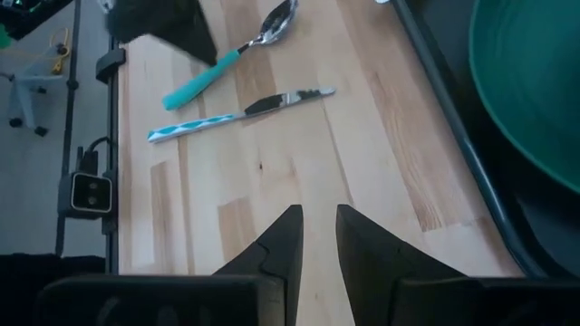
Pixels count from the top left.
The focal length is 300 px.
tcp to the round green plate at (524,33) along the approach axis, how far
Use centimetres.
I'd say 14.5cm.
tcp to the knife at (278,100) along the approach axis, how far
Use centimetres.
I'd say 21.0cm.
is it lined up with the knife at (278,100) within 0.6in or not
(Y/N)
N
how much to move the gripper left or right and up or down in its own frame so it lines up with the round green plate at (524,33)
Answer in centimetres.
Go 16.4cm to the right and 7.2cm up.
